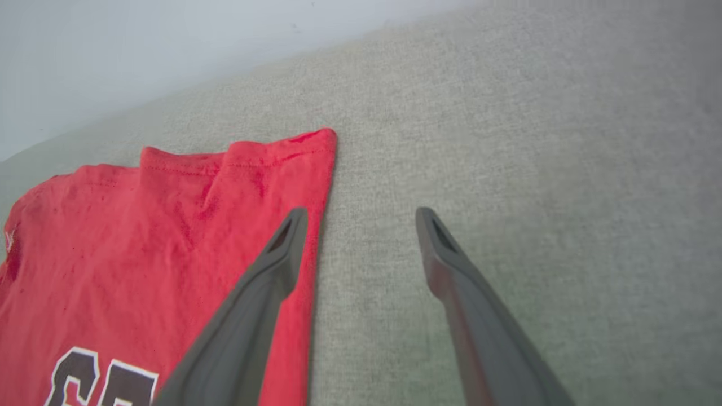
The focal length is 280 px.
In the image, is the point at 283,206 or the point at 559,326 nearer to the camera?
the point at 559,326

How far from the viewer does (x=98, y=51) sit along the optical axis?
402 mm

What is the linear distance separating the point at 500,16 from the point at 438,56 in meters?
0.064

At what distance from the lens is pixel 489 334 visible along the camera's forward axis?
6.3 cm

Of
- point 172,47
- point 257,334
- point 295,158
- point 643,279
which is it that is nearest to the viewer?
point 257,334

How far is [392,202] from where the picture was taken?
15.7cm

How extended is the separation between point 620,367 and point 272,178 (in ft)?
0.658

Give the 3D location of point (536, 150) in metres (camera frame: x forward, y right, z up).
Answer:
(0.148, 0.097, 0.027)

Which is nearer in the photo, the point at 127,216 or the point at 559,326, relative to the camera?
the point at 559,326

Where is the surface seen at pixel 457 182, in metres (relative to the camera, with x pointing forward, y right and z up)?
(0.152, 0.054, 0.009)

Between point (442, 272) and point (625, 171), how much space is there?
12.4cm

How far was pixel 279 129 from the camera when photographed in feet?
0.689

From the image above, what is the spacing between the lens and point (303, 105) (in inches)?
8.55

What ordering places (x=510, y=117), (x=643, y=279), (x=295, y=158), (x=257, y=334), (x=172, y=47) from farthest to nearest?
(x=172, y=47) → (x=295, y=158) → (x=510, y=117) → (x=643, y=279) → (x=257, y=334)

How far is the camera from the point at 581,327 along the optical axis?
0.111 meters

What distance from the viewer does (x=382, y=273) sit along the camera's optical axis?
0.461 ft

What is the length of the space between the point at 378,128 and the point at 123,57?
1.577 ft

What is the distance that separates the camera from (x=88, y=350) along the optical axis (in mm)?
171

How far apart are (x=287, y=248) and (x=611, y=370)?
0.443 feet

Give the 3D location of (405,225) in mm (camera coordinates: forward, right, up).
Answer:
(149, 25, -14)

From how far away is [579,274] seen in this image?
0.391 ft

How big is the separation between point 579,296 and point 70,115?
81.0 centimetres

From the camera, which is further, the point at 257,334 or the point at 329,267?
the point at 329,267
